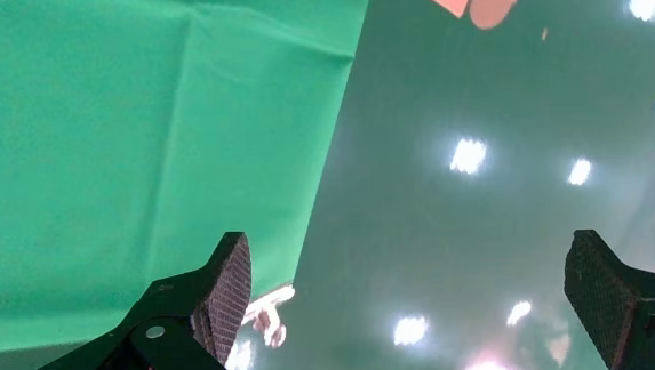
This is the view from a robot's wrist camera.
### What's the depth to the spot at pixel x=314, y=223 (centimeters)? A rough figure will do.
approx. 53 cm

### What's the range from the camera to the spot at pixel x=132, y=91 (centimeters)? A rough figure will do.
approx. 40 cm

### Tell me the distance from the camera to the spot at pixel x=54, y=95. Answer in centimeters. A rough figure will do.
approx. 37 cm

### The spot at pixel x=324, y=250 is how far from the spot at pixel x=81, y=65 (centimeters)? A rough figure will do.
approx. 29 cm

### How do the spot at pixel x=54, y=147 and the spot at pixel x=324, y=250 compare, which is closer to the camera?
the spot at pixel x=54, y=147

### For this image, determine the depth of the spot at pixel x=81, y=65. Answer in centimeters. A rough figure will do.
approx. 38 cm

### Where along the depth axis is the spot at pixel x=12, y=157, counting from the camera (centimeters)? A rough figure will do.
approx. 37 cm

### How far would I have to move to get from the spot at pixel x=132, y=91 to the spot at pixel x=12, y=157 in a straight line (centimeters)? A rough figure will do.
approx. 9 cm

